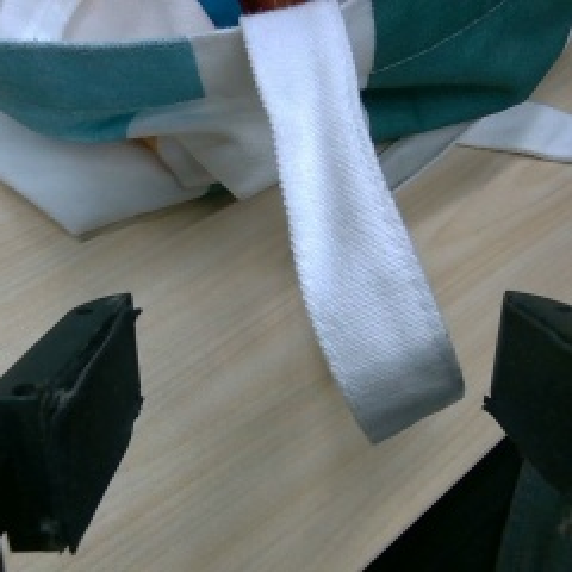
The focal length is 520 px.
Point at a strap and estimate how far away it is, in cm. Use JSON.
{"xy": [370, 299], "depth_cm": 10.3}
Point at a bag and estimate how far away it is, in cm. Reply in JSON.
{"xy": [127, 106], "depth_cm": 13.8}
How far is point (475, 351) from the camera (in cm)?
18.7
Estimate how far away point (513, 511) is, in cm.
22.3
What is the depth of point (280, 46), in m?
0.118
